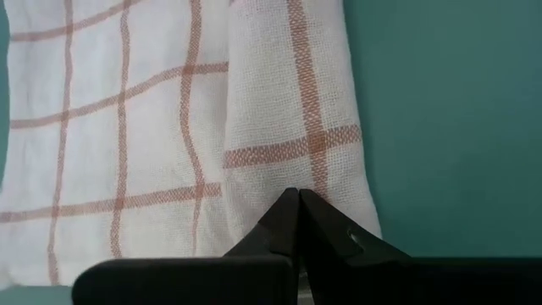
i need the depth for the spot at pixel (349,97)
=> 11.6 cm
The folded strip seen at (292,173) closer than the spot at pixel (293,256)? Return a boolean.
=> false
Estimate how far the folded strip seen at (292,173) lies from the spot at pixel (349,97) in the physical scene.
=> 4.0 cm
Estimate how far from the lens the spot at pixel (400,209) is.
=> 11.0 cm
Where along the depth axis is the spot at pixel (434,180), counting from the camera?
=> 10.8 cm
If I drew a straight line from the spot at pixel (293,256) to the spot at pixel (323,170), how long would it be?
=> 5.5 cm
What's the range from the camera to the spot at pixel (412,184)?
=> 11.0 cm
